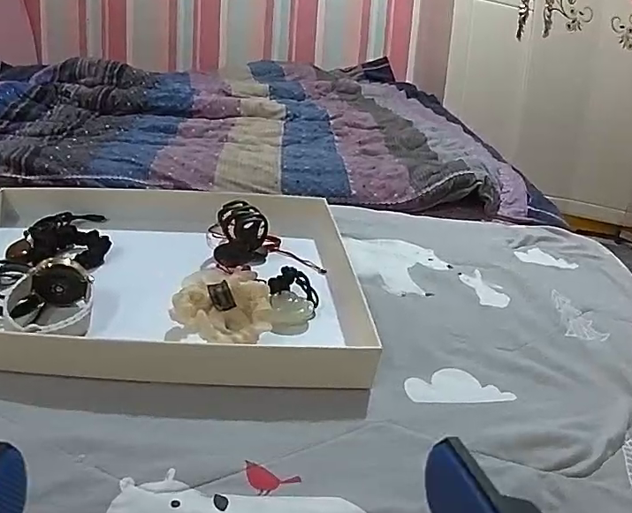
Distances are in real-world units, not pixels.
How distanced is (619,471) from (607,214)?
2851mm

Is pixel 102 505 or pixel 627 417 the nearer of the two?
pixel 102 505

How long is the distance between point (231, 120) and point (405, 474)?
157.1cm

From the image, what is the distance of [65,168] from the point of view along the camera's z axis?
1251 mm

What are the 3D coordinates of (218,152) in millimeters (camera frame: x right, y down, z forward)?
(-251, -277, 1406)

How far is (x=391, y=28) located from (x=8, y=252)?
284.8 cm

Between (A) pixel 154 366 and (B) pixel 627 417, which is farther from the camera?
(B) pixel 627 417

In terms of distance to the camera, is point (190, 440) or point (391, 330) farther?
point (391, 330)

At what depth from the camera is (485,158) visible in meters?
1.673

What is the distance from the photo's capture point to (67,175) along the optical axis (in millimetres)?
1229

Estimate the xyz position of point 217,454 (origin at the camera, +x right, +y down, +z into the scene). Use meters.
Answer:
(-0.052, 0.109, 0.282)

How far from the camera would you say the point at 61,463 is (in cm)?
25.4

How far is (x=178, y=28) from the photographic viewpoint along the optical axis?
2.781m

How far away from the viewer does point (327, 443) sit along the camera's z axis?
30.2 cm

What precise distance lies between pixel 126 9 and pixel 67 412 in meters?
2.967

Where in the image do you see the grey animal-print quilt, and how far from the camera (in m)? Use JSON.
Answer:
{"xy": [487, 444], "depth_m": 0.317}

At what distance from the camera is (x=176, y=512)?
0.243m

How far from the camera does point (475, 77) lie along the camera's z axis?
7.891ft
